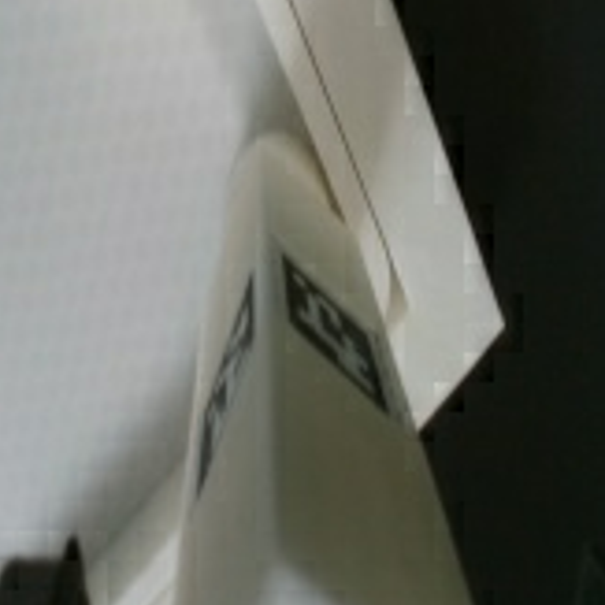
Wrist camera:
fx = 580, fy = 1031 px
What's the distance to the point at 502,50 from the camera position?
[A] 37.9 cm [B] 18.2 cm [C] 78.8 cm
B
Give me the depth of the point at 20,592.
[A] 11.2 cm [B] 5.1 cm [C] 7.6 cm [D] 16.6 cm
C
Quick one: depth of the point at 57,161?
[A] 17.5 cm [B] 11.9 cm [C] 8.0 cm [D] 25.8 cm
A
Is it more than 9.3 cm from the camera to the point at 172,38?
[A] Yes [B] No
A
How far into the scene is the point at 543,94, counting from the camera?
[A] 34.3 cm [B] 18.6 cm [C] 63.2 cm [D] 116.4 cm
B
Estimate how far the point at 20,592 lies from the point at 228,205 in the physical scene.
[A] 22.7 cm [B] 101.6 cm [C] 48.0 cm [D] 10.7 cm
D
